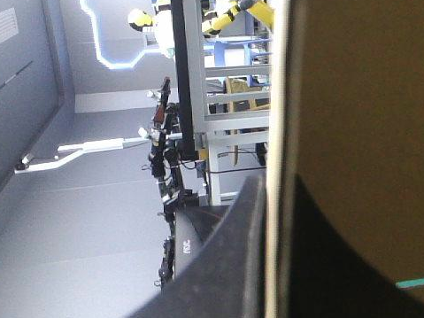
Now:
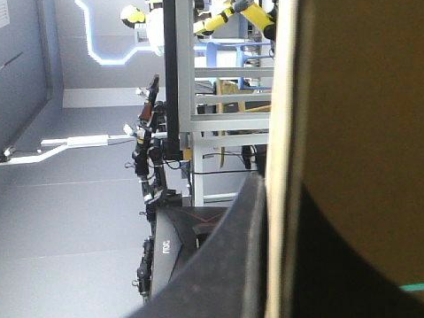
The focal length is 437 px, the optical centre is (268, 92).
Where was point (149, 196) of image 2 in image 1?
[166, 197]
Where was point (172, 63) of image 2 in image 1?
[183, 64]
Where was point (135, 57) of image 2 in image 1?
[144, 59]
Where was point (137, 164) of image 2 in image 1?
[154, 166]
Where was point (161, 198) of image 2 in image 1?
[179, 199]
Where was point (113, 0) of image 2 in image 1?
[119, 4]
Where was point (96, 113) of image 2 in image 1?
[108, 117]
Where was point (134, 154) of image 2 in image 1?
[150, 156]
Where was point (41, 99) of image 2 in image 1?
[53, 106]
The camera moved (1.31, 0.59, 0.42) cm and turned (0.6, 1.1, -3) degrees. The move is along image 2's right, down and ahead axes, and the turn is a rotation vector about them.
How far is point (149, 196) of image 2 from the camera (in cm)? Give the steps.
Match in image 1: (166, 197)
Lens distortion: small
Corrected for the turn = (166, 197) rotated by (-0.6, -1.1, 3) degrees = (151, 197)
Parallax in x = 151 − 149 = 2 px, too small to triangulate
Depth ≈ 214.6 cm
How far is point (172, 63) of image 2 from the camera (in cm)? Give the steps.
Match in image 1: (183, 64)
Lens distortion: small
Corrected for the turn = (183, 64) rotated by (-0.6, -1.1, 3) degrees = (176, 64)
Parallax in x = 176 − 172 = 4 px, too small to triangulate
Depth ≈ 174.3 cm
